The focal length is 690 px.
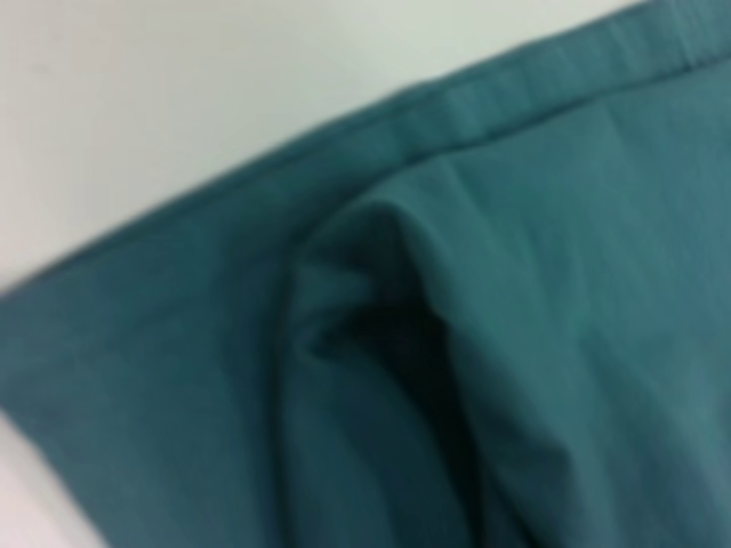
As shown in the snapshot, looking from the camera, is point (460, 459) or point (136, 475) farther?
point (460, 459)

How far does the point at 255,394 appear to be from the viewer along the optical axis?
18.9 centimetres

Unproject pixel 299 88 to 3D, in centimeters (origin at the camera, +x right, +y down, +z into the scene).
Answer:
(-1.9, -6.3, 23.2)

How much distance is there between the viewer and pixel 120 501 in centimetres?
16.7

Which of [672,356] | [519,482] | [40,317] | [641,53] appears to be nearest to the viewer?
[40,317]

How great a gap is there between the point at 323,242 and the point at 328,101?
0.060m

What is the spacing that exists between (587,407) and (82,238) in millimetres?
171

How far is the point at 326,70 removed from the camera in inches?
9.45

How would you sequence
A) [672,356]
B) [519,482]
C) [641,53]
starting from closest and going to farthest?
[519,482] < [672,356] < [641,53]

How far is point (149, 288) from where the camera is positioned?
18.4cm

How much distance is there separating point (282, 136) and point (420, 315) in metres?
0.072

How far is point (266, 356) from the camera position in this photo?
0.634 ft

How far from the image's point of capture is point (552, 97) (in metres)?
0.298

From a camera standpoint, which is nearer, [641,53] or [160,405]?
[160,405]

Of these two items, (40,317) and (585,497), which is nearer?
(40,317)

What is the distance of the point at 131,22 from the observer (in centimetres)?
20.7

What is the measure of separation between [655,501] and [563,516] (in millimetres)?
55

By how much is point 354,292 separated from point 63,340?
0.078 metres

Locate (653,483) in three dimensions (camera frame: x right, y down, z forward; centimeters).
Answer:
(10.1, 7.0, 24.0)

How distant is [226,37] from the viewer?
0.731ft

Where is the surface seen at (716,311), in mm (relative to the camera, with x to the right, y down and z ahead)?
(156, 14, 306)

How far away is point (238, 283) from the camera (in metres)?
0.196

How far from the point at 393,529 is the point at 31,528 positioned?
90 mm
